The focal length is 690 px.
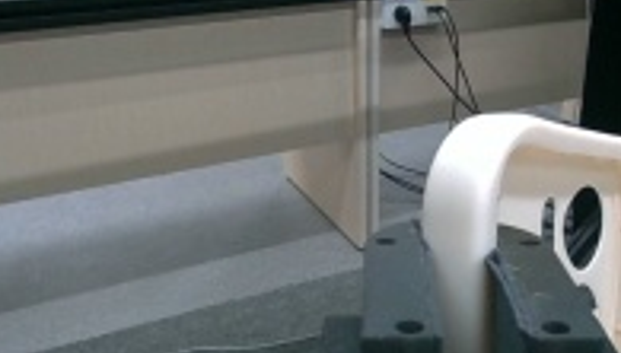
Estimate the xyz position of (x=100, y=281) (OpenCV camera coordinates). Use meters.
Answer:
(-0.528, 0.271, 1.806)

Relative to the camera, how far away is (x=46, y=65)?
141.1 centimetres

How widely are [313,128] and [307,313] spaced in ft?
1.446

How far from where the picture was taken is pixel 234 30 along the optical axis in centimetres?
151.7

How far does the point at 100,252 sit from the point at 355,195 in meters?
0.712

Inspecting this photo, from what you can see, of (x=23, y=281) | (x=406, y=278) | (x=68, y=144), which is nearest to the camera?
(x=406, y=278)

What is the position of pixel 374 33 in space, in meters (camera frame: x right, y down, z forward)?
(0.150, -0.325, 1.598)

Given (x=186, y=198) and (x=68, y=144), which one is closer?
(x=68, y=144)

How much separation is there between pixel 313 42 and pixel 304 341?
2.209 ft

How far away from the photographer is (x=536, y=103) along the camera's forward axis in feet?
6.133

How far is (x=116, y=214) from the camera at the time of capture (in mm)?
2138

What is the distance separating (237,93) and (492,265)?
4.927 ft

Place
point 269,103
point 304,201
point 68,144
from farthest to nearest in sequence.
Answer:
point 304,201
point 269,103
point 68,144

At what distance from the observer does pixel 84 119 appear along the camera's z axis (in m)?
1.477

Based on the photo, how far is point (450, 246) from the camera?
10.0cm

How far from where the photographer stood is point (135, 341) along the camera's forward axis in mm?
1573

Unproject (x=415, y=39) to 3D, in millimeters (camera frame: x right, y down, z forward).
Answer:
(253, -323, 1647)

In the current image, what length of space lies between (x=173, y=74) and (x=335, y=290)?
25.19 inches

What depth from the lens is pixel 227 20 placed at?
1504mm

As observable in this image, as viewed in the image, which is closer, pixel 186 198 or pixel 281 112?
pixel 281 112

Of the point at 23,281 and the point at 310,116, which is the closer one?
the point at 310,116

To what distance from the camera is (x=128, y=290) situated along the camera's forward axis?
1.758m

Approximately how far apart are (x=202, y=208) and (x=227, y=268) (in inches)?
14.53
